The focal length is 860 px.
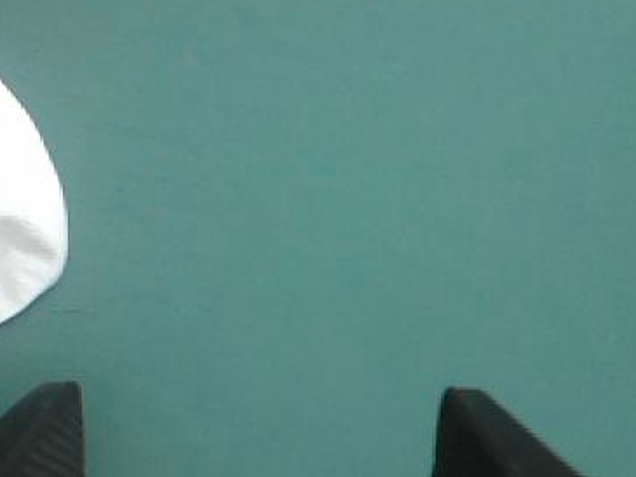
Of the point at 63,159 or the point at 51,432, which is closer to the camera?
the point at 51,432

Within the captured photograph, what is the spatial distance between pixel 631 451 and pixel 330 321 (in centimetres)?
15.5

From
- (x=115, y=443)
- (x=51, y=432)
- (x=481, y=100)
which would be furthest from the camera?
(x=481, y=100)

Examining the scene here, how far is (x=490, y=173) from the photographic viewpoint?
0.412 metres

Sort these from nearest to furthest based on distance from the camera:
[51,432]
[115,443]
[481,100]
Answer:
[51,432] < [115,443] < [481,100]

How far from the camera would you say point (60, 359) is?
0.325 m

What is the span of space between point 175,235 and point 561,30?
228 millimetres

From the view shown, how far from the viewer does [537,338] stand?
0.403m

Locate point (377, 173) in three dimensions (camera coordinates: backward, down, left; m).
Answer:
(-0.390, -0.030, -0.027)

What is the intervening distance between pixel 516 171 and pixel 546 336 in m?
0.078

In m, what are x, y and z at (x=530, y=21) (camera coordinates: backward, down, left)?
(-0.438, -0.108, -0.105)

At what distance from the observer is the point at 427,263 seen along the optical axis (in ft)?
1.281

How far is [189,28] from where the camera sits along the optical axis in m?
0.371

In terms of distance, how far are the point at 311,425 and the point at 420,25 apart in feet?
0.640

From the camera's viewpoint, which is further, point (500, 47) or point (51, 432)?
point (500, 47)

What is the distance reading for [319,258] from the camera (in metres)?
0.372

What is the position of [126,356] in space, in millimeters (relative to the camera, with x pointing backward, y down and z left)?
(-335, 46, 75)

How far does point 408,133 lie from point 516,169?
5.7 cm

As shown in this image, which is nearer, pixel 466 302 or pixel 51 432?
pixel 51 432

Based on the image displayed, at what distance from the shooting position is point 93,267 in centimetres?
33.6

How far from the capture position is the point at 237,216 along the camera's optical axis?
0.362 meters

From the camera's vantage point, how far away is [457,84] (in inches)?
16.34
